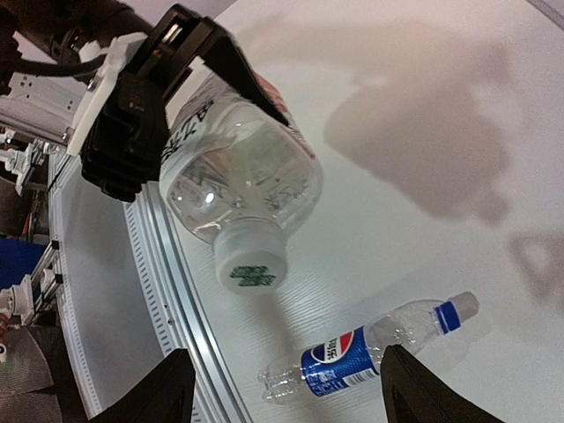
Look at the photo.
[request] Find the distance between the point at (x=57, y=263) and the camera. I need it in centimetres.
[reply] The depth is 72.9 centimetres.
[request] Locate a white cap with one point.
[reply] (x=251, y=263)
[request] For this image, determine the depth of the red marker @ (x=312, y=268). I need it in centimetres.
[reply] I don't see a red marker.
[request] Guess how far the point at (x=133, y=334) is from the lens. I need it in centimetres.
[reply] That's 50.7 centimetres.
